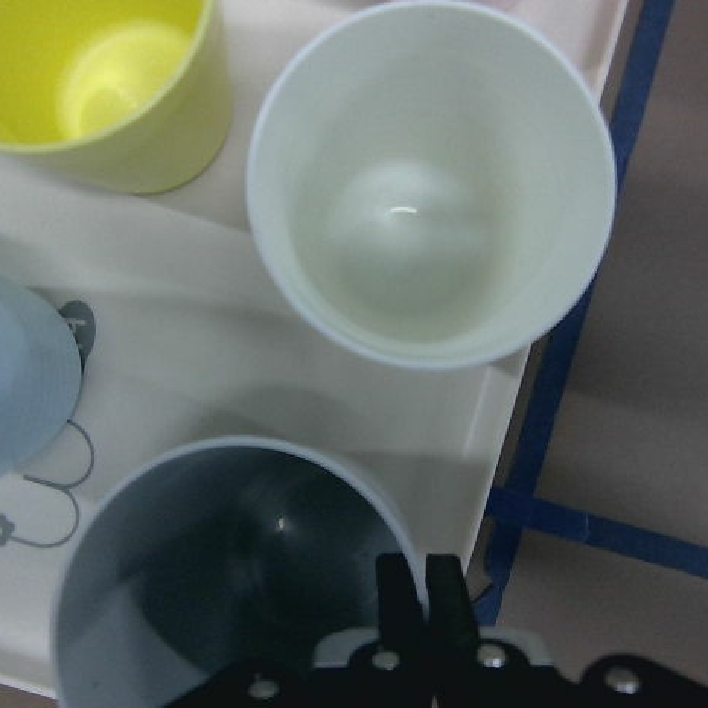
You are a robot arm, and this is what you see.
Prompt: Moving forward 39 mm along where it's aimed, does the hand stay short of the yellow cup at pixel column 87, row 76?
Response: yes

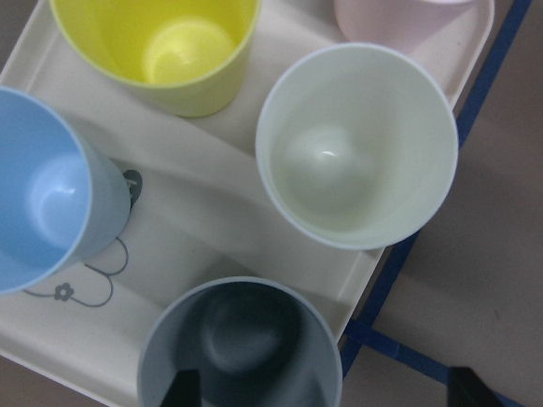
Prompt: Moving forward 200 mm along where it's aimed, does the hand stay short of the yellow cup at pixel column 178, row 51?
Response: no

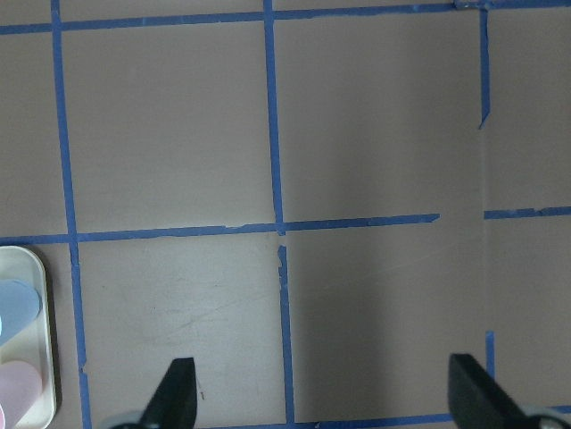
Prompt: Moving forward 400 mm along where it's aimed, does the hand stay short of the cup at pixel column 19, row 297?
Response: no

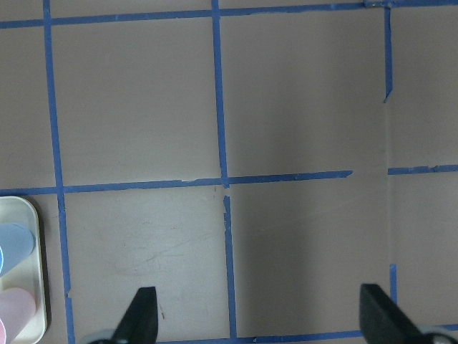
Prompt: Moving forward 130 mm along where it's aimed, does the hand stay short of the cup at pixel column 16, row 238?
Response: yes

